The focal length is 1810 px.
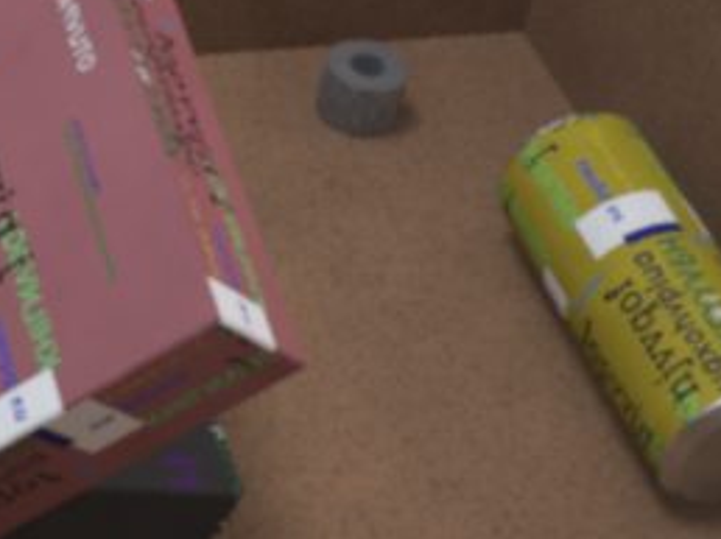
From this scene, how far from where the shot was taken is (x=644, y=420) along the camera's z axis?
0.56 m

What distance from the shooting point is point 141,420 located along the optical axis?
0.37 m

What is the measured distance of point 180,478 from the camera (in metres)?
0.43

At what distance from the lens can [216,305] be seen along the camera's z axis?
347mm

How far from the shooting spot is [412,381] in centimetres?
58.7

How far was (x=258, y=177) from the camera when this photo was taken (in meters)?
0.65

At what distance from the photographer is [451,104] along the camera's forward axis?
699mm
